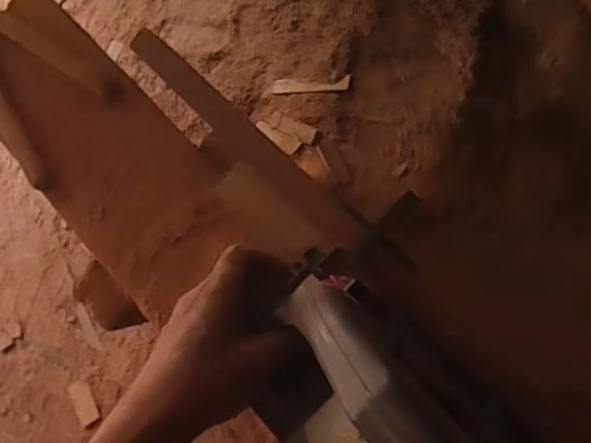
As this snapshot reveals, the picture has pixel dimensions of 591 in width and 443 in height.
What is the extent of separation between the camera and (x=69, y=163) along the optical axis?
59.6 cm

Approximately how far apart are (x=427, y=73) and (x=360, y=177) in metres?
0.24

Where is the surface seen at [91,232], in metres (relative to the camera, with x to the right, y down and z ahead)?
(-0.216, 0.012, 0.584)

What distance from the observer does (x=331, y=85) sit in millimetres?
1128

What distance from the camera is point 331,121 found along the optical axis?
1104 mm

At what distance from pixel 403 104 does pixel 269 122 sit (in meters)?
0.29

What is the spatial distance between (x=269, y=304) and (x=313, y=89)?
2.770ft

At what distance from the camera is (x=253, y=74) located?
1.25 metres

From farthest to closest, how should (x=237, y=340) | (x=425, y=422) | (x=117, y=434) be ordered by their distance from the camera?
(x=237, y=340)
(x=117, y=434)
(x=425, y=422)

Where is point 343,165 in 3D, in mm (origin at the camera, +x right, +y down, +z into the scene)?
(95, -112, 1096)

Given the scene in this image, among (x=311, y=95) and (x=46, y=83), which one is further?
(x=311, y=95)

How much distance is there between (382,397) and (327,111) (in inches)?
36.17

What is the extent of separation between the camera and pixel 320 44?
1136 millimetres

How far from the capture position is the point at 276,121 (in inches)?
45.50

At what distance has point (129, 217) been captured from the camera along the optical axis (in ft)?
1.88

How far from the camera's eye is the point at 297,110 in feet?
3.71

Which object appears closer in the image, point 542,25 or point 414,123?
point 542,25

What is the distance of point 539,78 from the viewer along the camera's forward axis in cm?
93.8

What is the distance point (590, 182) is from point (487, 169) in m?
0.17

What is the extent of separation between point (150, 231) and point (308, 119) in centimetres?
61.8

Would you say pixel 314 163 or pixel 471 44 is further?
pixel 314 163

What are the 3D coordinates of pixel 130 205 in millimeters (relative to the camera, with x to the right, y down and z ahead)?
(-170, -17, 571)

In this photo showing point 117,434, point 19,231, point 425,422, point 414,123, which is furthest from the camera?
point 19,231
